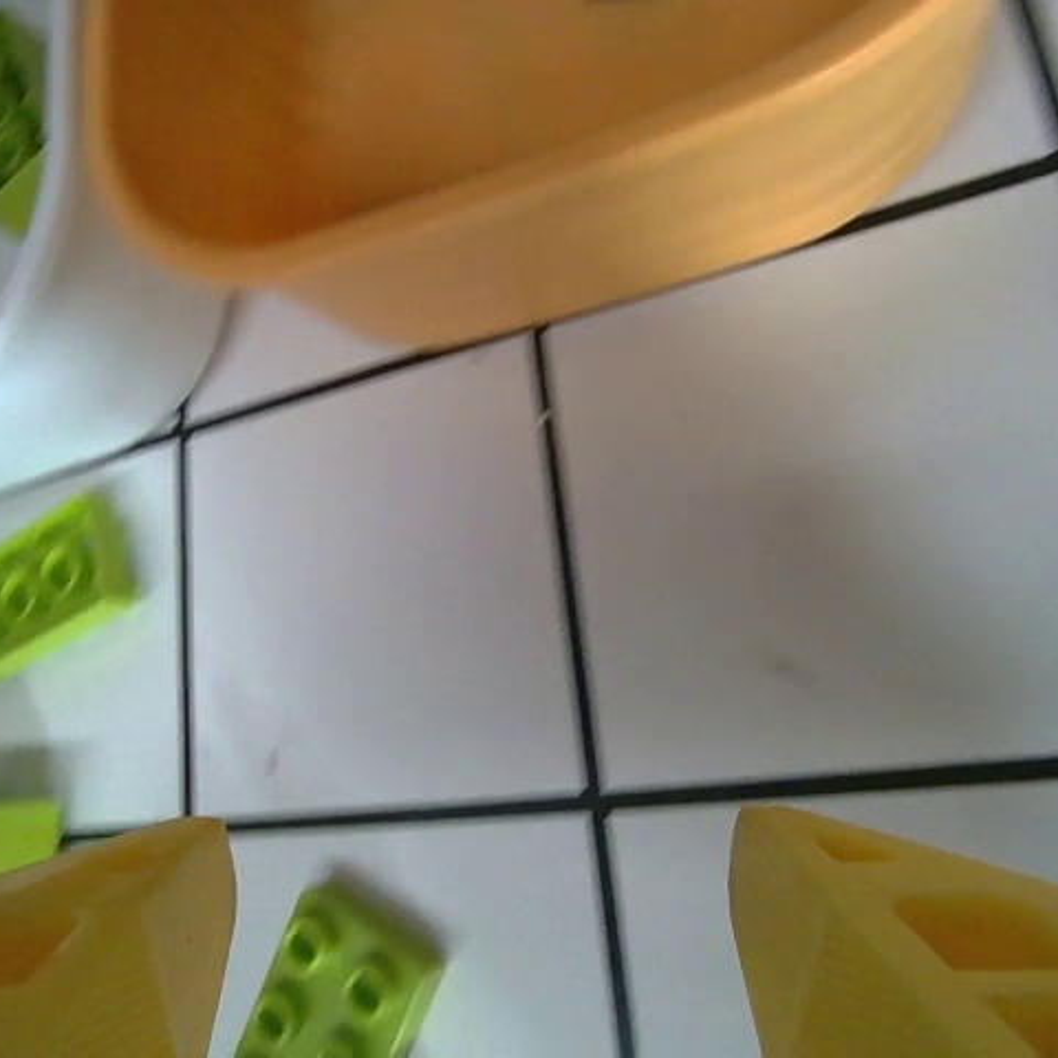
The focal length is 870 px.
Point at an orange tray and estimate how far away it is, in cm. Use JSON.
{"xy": [657, 181], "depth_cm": 12.5}
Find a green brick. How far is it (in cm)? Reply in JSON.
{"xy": [58, 578], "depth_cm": 22.6}
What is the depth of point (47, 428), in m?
0.202
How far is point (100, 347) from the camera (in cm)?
18.8
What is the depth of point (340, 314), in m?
0.167
